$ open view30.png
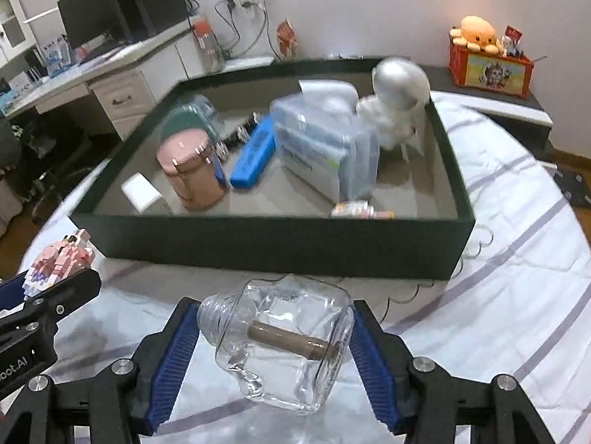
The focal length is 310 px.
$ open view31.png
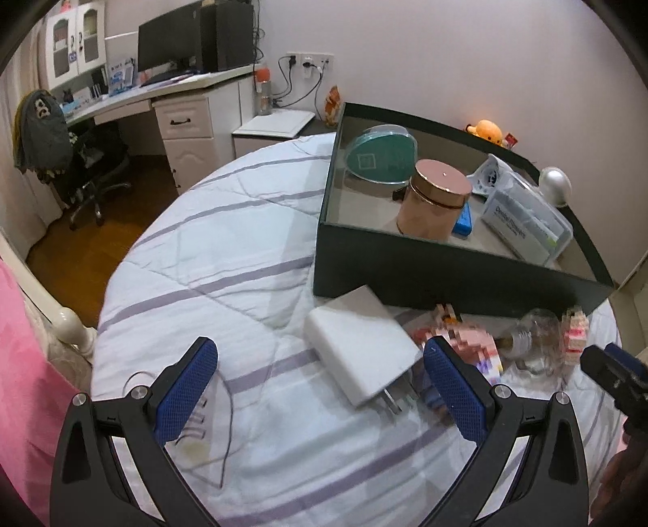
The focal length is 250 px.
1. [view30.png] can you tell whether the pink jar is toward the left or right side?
left
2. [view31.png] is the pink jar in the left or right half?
right
